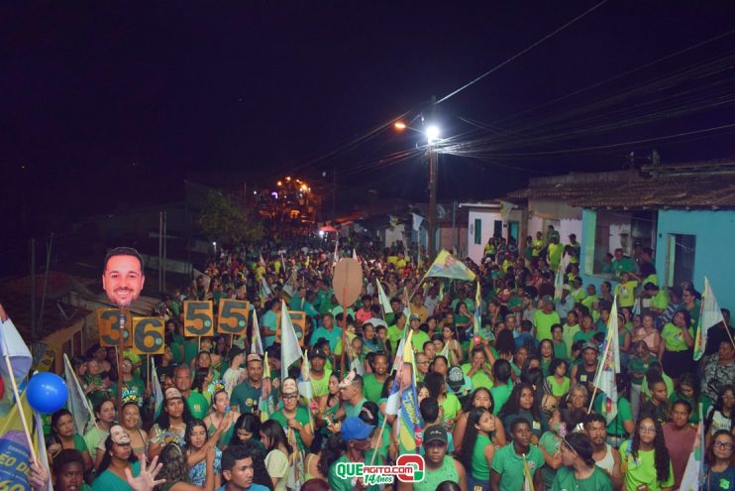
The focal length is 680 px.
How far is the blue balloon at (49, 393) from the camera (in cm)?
456.2
